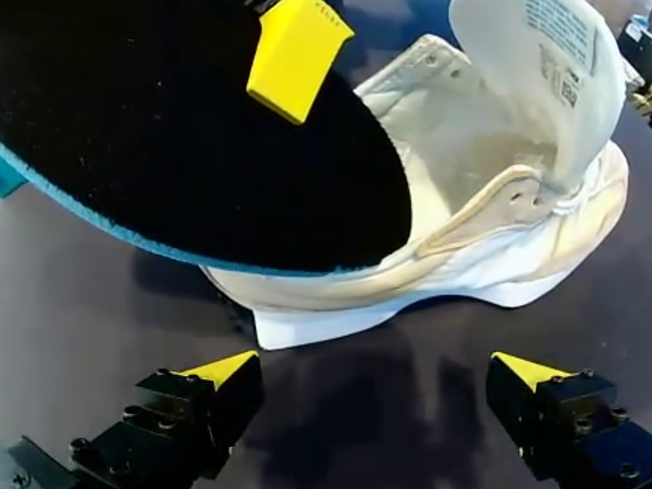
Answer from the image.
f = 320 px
<question>what depth is point (630,191) at
[A] 6.4 centimeters
[B] 19.9 centimeters
[C] 35.3 centimeters
[D] 11.3 centimeters</question>
<answer>B</answer>
<question>what depth is point (365,471) at
[A] 148.5 centimeters
[B] 31.2 centimeters
[C] 68.1 centimeters
[D] 14.3 centimeters</question>
<answer>D</answer>
<question>what depth is point (335,285) at
[A] 10.9 centimeters
[B] 18.1 centimeters</question>
<answer>A</answer>
<question>what depth is point (303,238) at
[A] 7.6 centimeters
[B] 15.6 centimeters
[C] 32.2 centimeters
[D] 3.7 centimeters</question>
<answer>A</answer>
<question>what depth is point (610,211) at
[A] 13.8 centimeters
[B] 29.2 centimeters
[C] 61.8 centimeters
[D] 6.5 centimeters</question>
<answer>A</answer>
